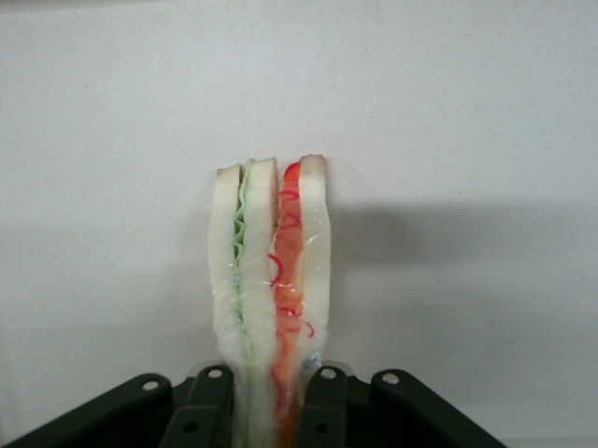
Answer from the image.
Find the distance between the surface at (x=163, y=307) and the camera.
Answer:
Approx. 196 mm
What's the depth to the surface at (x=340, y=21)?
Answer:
Approx. 166 mm
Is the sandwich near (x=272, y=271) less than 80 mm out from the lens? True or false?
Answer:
False
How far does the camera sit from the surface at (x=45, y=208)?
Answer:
Approx. 187 mm
